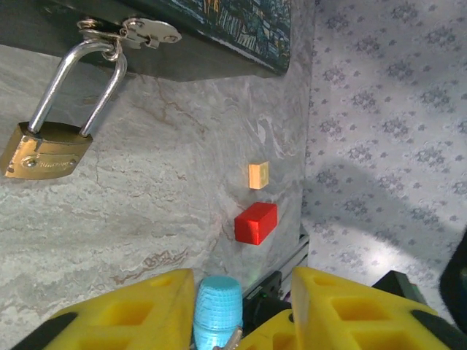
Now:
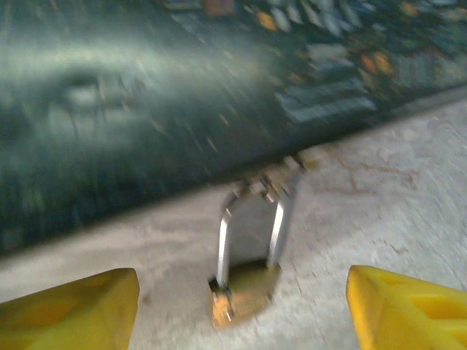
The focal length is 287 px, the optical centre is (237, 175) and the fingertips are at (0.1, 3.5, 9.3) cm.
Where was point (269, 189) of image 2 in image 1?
[113, 48]
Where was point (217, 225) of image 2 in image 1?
[34, 89]
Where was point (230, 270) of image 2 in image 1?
[45, 123]
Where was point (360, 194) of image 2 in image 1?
[167, 125]
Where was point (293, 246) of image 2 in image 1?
[102, 140]
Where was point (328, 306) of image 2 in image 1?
[116, 198]
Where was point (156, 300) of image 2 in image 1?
out of view
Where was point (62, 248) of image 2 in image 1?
out of view
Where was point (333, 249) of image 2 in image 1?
[134, 156]
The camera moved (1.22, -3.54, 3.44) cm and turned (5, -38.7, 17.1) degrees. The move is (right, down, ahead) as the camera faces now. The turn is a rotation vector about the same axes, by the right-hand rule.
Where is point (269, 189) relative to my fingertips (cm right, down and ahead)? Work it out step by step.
Same point in image 1: (113, 48)
Lens distortion: small
With the camera's turn undone = (113, 48) rotated by (-5, 38.7, -17.1) degrees = (288, 95)
Shift in y = 95 − 189 = -94 px
Pixels from centre = 95 − 175 = -80 px
Depth = (focal length × move down − pixels from centre × move ahead) / shift = (287 × (-3.54) − (-80) × 3.44) / (-94) = (-1015.98 − (-275.2)) / (-94) = -740.78 / (-94) = 7.9 cm
Right of the camera = (x − centre x) × depth / focal length = (269 − 237) × 7.9 / 287 = 0.9 cm
Down from the camera = (y − centre y) × depth / focal length = (189 − 175) × 7.9 / 287 = 0.4 cm
Offset = (right, down, depth) − fingertips = (0.9, 0.4, 7.9) − (0.1, 3.5, 9.3) = (0.8, -3.1, -1.4) cm
Is that point where the fingertips would close? no
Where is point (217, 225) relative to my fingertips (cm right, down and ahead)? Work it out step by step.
Same point in image 1: (34, 89)
Lens distortion: small
With the camera's turn undone = (34, 89) rotated by (-5, 38.7, -17.1) degrees = (244, 154)
Shift in y = 154 − 225 = -71 px
Pixels from centre = 154 − 175 = -21 px
Depth = (focal length × move down − pixels from centre × move ahead) / shift = (287 × (-3.54) − (-21) × 3.44) / (-71) = (-1015.98 − (-72.24)) / (-71) = -943.74 / (-71) = 13.3 cm
Right of the camera = (x − centre x) × depth / focal length = (217 − 237) × 13.3 / 287 = -0.9 cm
Down from the camera = (y − centre y) × depth / focal length = (225 − 175) × 13.3 / 287 = 2.3 cm
Offset = (right, down, depth) − fingertips = (-0.9, 2.3, 13.3) − (0.1, 3.5, 9.3) = (-1.0, -1.2, 4.0) cm
Is that point where the fingertips would close? no
